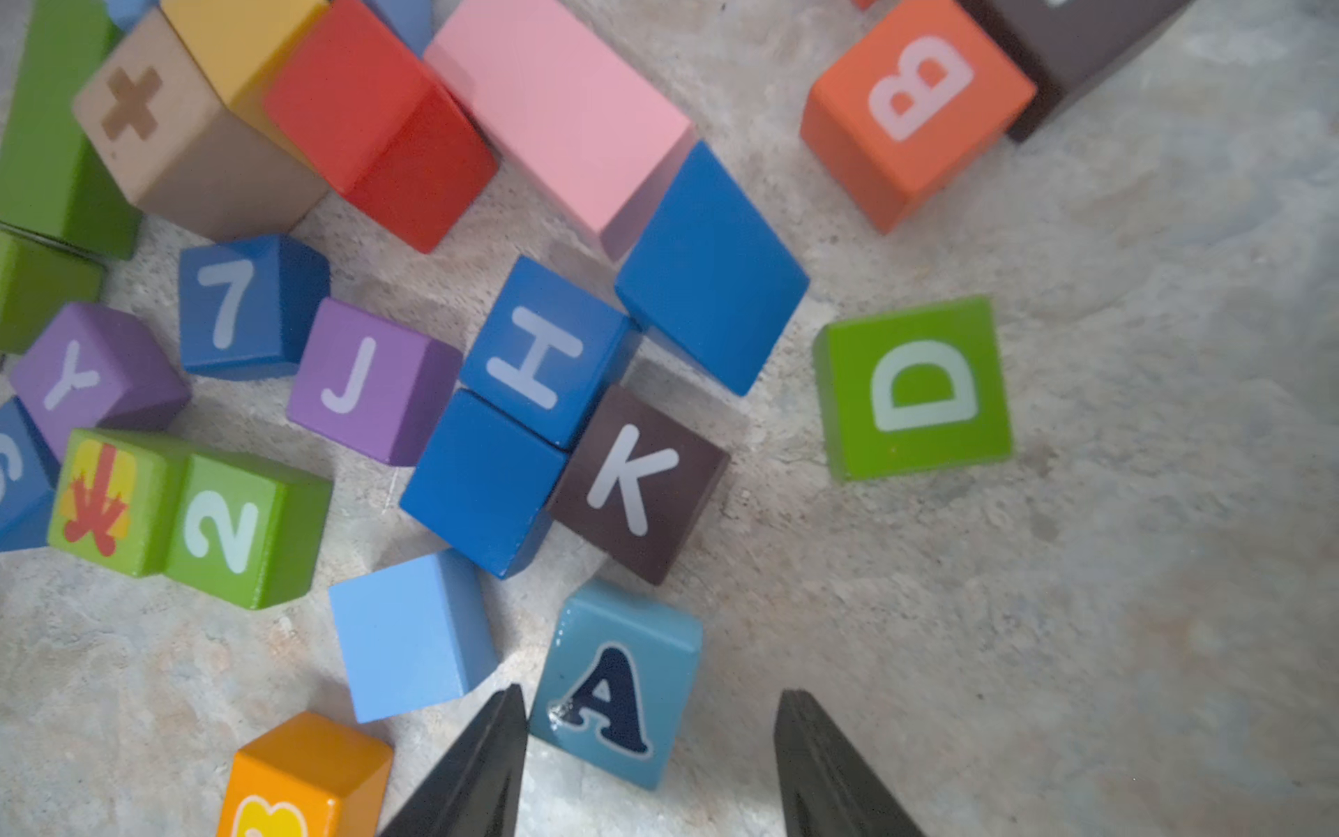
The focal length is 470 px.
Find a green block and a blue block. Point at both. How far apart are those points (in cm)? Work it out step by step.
Green block: pixel (913, 405), depth ≈ 9.1 cm
Blue block: pixel (621, 667), depth ≈ 9.4 cm
Offset across the image ≈ 7.5 cm
Depth offset = 9.4 - 9.1 = 0.3 cm
Total distance = sqrt(offset across the image^2 + depth offset^2) = sqrt(7.5^2 + 0.3^2) = 7.5 cm
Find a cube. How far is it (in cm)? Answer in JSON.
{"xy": [411, 623], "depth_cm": 10.7}
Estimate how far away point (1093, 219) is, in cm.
10.2
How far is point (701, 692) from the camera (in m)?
0.113
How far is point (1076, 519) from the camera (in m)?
0.101
